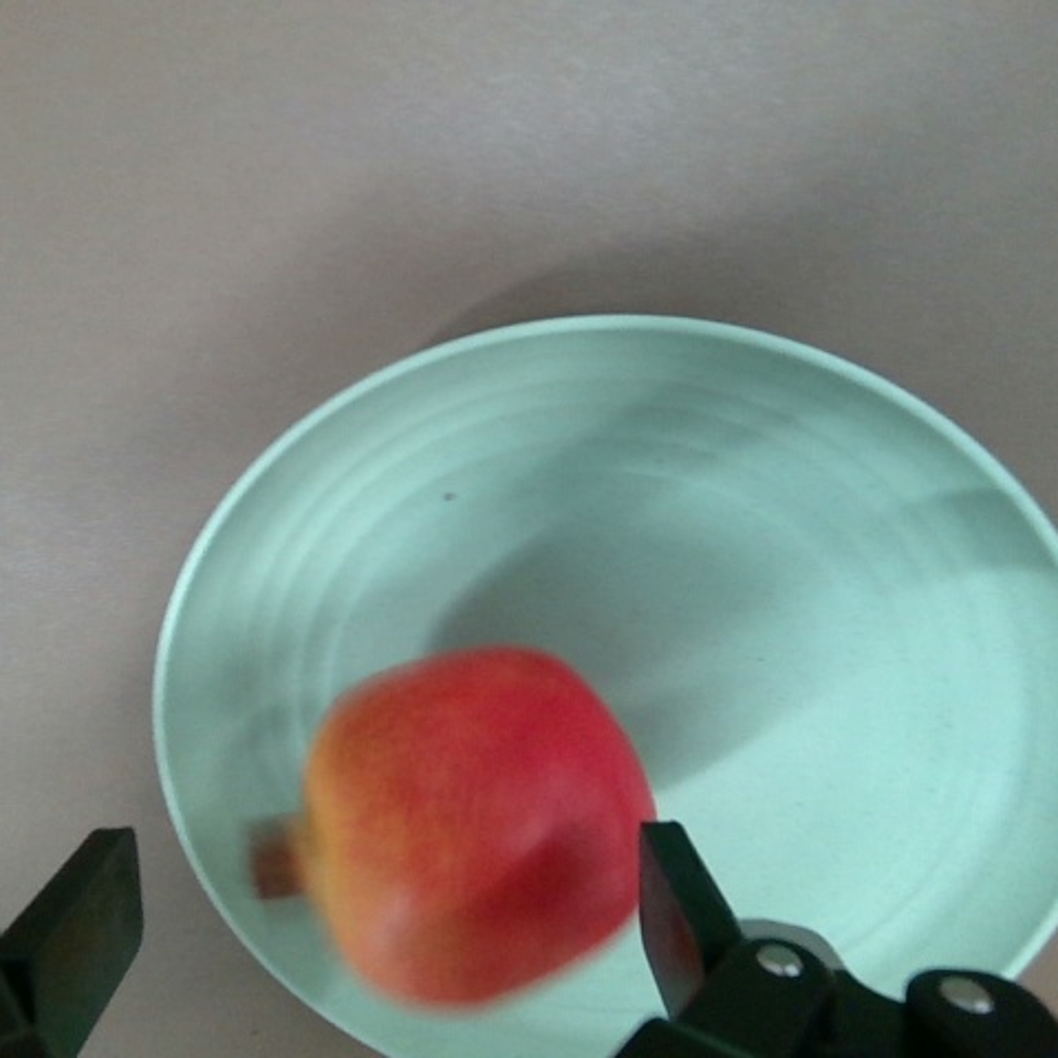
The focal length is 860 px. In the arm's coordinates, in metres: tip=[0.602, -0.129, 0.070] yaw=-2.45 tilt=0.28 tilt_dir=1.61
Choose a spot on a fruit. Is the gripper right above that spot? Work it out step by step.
Fruit: pixel (457, 847)
Where the gripper would land: (395, 825)
Offset right in the image ~ 0.012 m
Offset up in the image ~ -0.002 m
Image right, in the arm's axes = (cos(yaw), sin(yaw)) = (cos(-2.45), sin(-2.45)) = (-0.770, -0.638)
Image up, in the arm's axes = (-sin(yaw), cos(yaw)) = (0.638, -0.770)
Move = offset right * image right + offset up * image up = 0.012 * (-0.770, -0.638) + (-0.002) * (0.638, -0.770) = (-0.011, -0.006) m
Target = tip + move = (0.602, -0.129) + (-0.011, -0.006) = (0.591, -0.135) m
Distance to move = sqrt((-0.011)**2 + (-0.006)**2) = 0.013 m
Lined up (within 0.02 m)? 0.013 < 0.02, so yes
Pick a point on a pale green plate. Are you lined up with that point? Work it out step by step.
Pale green plate: pixel (834, 627)
Where the gripper would land: (395, 825)
Offset right in the image ~ 0.098 m
Offset up in the image ~ 0.016 m
Image right, in the arm's axes = (cos(yaw), sin(yaw)) = (cos(-2.45), sin(-2.45)) = (-0.770, -0.638)
Image up, in the arm's axes = (-sin(yaw), cos(yaw)) = (0.638, -0.770)
Move = offset right * image right + offset up * image up = 0.098 * (-0.770, -0.638) + 0.016 * (0.638, -0.770) = (-0.065, -0.075) m
Target = tip + move = (0.602, -0.129) + (-0.065, -0.075) = (0.537, -0.204) m
Distance to move = sqrt((-0.065)**2 + (-0.075)**2) = 0.099 m
Lined up (within 0.02 m)? 0.099 >= 0.02, so no
